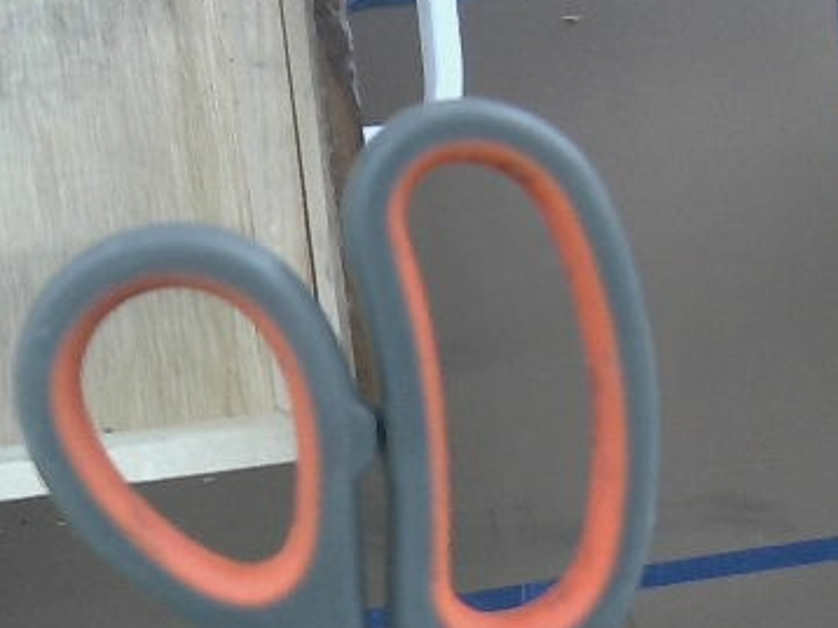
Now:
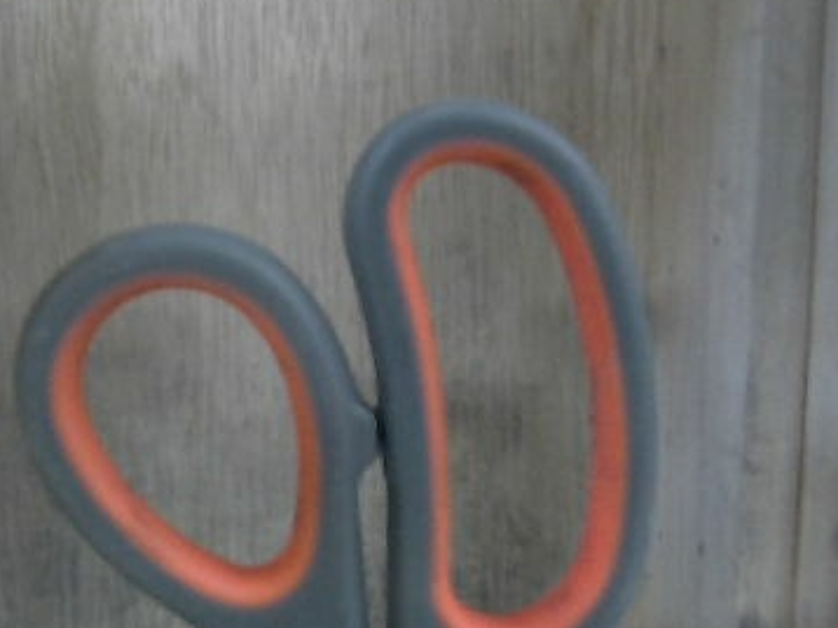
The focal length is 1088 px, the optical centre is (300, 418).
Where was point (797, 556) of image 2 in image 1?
out of view
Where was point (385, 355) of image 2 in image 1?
moved
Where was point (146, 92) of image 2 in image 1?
out of view
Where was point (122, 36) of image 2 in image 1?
out of view
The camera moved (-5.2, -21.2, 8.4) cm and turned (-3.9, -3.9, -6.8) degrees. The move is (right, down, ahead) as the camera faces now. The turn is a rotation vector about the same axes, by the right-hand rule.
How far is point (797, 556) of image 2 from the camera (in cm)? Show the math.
Match in image 1: out of view, so can't triangulate
Depth by eye ≈ 17.1 cm
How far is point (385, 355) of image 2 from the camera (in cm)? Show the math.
Match in image 1: it moved, so can't triangulate
Depth by eye ≈ 13.9 cm
